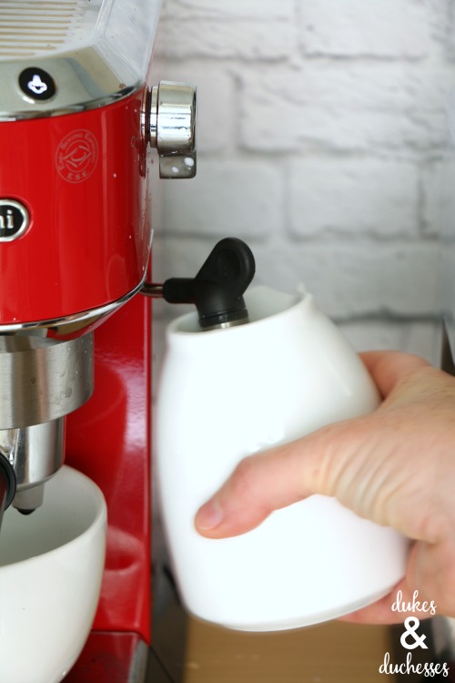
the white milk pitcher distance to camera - 19 in.
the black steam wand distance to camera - 20 in.
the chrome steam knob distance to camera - 18 in.
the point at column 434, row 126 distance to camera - 28 in.
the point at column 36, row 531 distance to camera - 22 in.
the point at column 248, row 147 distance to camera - 29 in.
